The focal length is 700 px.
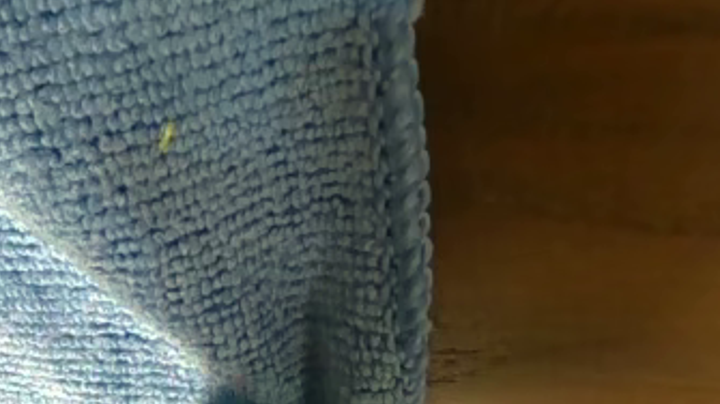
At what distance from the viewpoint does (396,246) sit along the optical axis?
74mm

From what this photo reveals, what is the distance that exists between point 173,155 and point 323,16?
0.067 ft

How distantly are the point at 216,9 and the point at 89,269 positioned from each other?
0.034 m

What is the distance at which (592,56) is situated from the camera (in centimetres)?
6.5

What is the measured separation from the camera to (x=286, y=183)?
2.83 inches

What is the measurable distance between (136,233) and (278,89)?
2.3cm

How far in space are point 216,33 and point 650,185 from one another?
0.043m

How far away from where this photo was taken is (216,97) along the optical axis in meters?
0.067

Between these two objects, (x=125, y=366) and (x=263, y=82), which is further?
(x=125, y=366)

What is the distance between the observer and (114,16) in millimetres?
62

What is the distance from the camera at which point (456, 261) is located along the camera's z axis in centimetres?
7.7

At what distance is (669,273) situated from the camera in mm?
75

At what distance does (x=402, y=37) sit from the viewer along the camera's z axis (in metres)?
0.064

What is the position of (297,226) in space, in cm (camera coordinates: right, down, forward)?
(-0.7, 0.3, 7.4)

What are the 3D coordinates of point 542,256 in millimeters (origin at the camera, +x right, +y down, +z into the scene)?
(18, 6, 76)

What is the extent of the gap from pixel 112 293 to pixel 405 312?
0.110 ft

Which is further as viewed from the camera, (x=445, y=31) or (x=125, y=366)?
(x=125, y=366)

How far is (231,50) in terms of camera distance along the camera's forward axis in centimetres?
6.4

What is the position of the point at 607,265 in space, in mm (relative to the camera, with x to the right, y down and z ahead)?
(24, 6, 75)

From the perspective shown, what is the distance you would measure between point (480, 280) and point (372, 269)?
1.2 cm
